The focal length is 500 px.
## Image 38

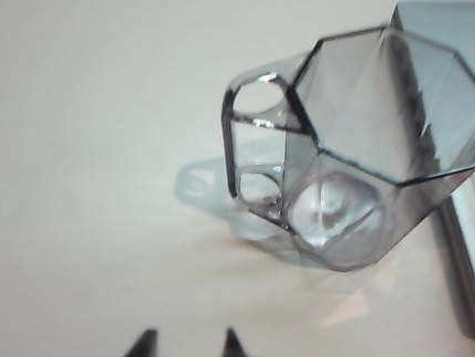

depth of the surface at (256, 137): 311 millimetres
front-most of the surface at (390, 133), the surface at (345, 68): The surface at (345, 68)
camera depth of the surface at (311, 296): 261 millimetres
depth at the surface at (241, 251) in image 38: 273 millimetres
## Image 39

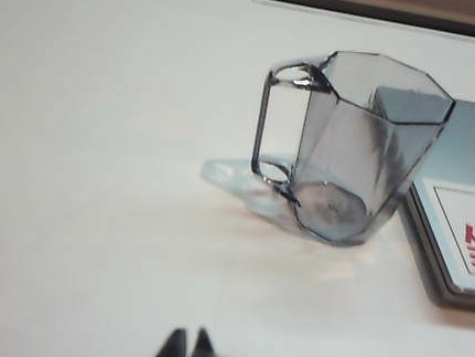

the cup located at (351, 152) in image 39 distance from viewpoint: 278 millimetres
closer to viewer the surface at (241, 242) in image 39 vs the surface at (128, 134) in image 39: The surface at (241, 242) in image 39
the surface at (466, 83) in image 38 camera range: 211 millimetres
